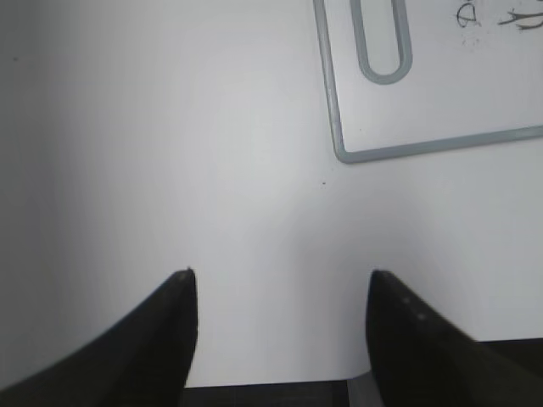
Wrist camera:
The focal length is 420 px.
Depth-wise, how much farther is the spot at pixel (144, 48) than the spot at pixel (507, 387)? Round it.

11 inches.

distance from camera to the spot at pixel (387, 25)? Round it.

13 inches.

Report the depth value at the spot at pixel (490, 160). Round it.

13 inches.

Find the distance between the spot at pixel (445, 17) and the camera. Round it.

12 inches.

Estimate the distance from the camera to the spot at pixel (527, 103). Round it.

12 inches.

